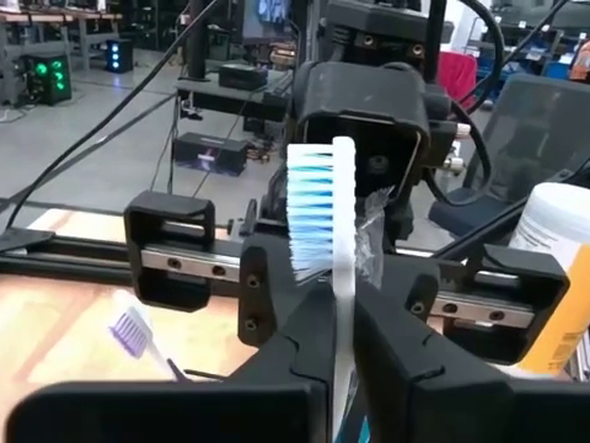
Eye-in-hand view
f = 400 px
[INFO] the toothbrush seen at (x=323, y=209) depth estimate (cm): 10.0
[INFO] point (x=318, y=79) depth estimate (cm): 15.8
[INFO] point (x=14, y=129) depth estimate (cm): 339.1
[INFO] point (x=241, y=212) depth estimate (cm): 260.8
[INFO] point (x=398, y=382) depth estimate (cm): 6.5
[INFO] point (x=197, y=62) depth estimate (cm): 109.4
